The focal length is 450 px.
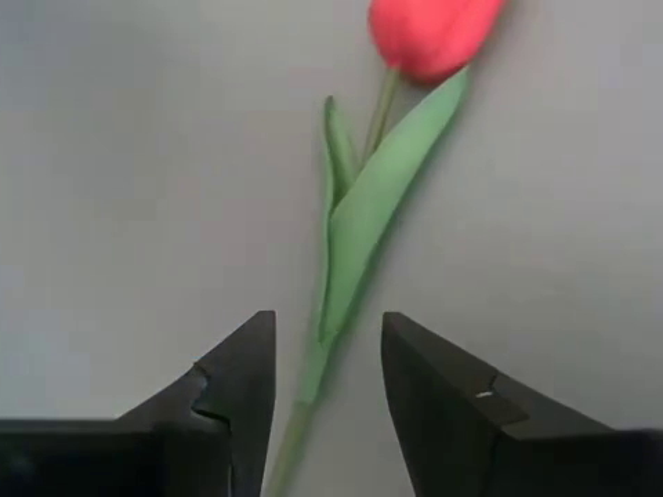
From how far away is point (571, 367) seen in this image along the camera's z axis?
118 mm

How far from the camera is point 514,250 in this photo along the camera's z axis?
127 millimetres

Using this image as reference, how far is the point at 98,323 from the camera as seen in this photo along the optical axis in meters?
0.206

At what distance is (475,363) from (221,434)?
0.154 feet

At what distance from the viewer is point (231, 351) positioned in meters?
0.079

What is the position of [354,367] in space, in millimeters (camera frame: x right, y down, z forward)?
(7, 38, 144)

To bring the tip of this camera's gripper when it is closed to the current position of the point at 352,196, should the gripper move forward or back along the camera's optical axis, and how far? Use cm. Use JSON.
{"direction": "forward", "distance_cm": 2.7}

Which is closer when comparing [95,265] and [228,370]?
[228,370]

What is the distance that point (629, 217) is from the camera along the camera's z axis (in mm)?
116

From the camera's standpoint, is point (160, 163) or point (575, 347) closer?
point (575, 347)

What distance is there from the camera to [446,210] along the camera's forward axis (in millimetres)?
137

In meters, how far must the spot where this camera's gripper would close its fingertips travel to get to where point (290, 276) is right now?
0.053

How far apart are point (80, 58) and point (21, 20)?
7.5cm

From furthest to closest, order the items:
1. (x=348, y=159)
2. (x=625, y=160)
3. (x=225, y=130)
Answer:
(x=225, y=130)
(x=348, y=159)
(x=625, y=160)

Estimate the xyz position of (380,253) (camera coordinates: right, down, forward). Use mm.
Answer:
(15, 2, 144)

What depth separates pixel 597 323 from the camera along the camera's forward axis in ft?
0.382

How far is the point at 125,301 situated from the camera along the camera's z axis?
0.199m

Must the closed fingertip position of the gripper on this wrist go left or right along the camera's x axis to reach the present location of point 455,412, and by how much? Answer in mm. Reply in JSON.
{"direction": "right", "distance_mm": 19}

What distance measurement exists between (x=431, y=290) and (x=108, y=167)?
16.9 cm

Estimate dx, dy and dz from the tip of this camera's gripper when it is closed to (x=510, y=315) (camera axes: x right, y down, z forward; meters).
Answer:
(0.048, -0.001, 0.016)

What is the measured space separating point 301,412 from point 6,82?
27.9cm

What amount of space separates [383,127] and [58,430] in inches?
5.18

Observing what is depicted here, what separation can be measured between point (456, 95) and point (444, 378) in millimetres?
87

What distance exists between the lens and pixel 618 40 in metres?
0.122

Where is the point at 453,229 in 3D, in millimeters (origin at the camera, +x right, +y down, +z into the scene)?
(35, -5, 135)

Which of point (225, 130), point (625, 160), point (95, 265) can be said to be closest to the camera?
point (625, 160)
